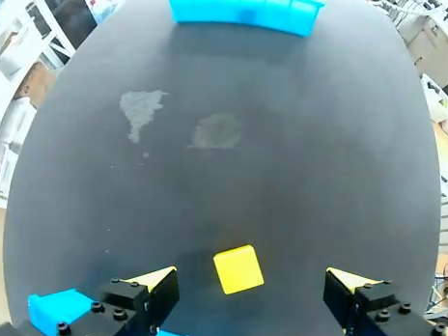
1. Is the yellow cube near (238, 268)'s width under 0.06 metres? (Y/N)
Y
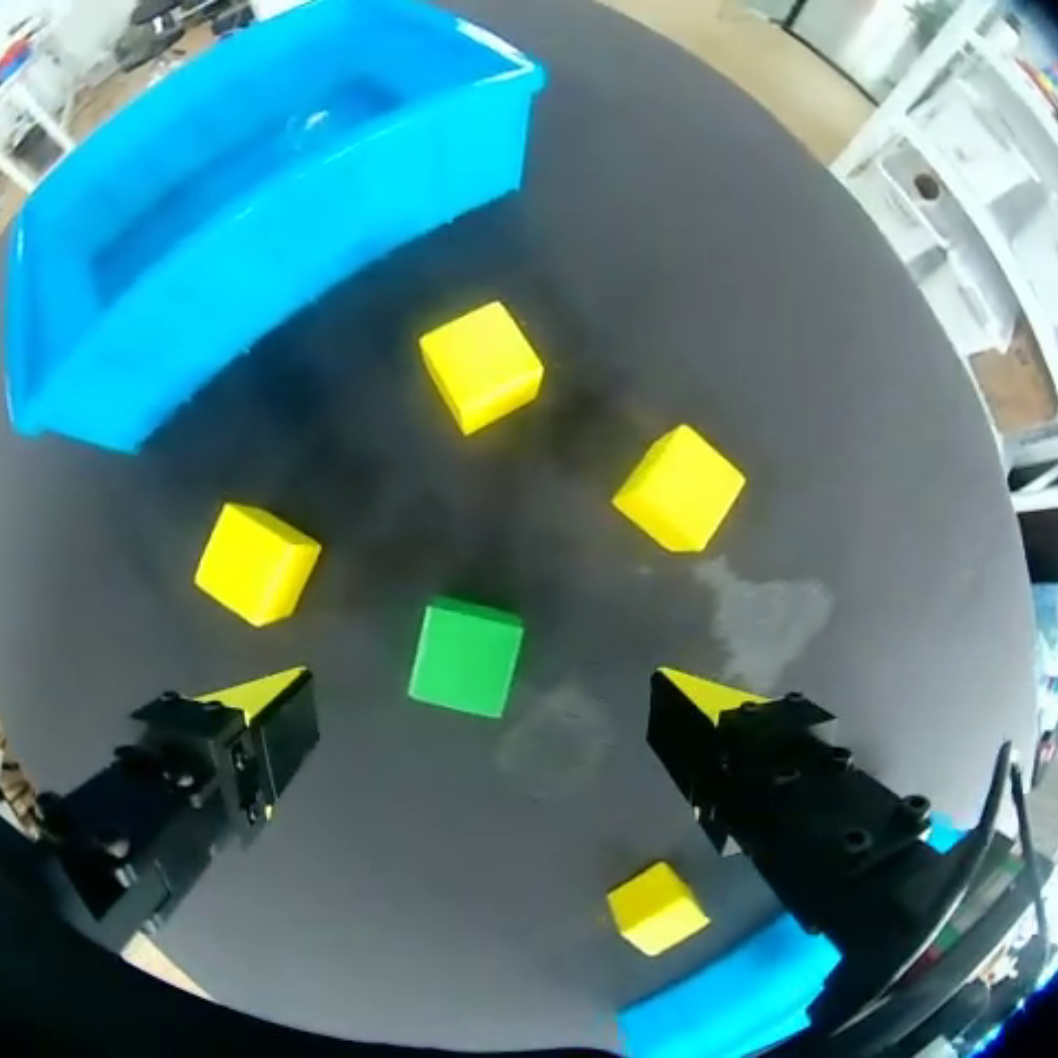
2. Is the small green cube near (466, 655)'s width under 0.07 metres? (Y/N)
Y
